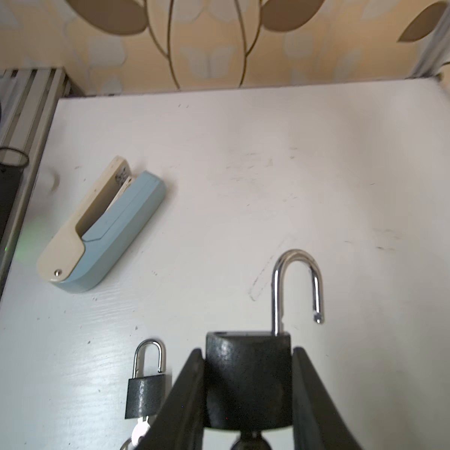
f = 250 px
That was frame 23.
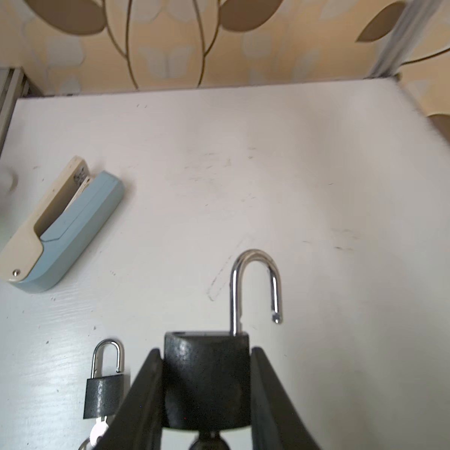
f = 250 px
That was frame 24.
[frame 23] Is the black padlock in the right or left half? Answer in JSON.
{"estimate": "left"}

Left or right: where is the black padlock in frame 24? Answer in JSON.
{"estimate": "left"}

